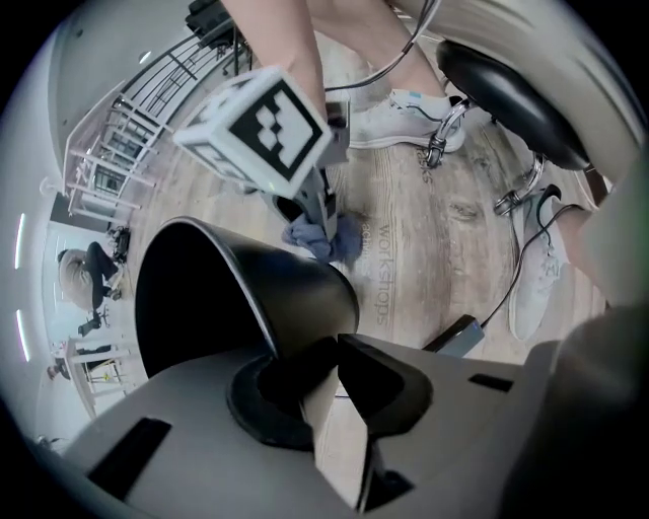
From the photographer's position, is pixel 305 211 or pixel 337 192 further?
pixel 337 192

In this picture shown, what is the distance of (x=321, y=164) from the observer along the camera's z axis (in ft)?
0.374

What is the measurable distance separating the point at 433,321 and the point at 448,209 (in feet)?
0.736

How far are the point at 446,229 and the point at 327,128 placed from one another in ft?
0.940

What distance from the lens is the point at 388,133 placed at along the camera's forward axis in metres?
0.269

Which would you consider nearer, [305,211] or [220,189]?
[305,211]

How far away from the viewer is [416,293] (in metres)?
0.255

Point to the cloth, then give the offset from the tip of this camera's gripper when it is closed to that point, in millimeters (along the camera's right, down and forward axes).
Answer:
(321,235), offset (-12, -79, 60)

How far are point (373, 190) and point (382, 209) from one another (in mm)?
49

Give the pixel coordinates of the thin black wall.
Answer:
[242, 294]

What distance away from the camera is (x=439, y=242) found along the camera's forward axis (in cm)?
25.3

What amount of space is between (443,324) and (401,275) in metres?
0.129

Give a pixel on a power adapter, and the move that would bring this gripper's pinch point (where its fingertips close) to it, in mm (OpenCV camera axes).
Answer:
(457, 334), offset (218, 76, 88)

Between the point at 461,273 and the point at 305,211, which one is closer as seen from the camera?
the point at 305,211

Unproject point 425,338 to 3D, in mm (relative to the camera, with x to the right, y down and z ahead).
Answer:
(187, 150, 238)

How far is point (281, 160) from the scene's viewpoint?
0.082 m

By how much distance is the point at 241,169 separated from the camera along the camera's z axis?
78 millimetres

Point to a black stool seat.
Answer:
(518, 95)

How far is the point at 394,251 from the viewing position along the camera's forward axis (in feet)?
0.903

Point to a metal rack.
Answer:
(132,131)

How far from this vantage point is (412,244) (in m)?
0.268

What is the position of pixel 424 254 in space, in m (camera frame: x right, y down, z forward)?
(0.186, -0.006, 0.259)
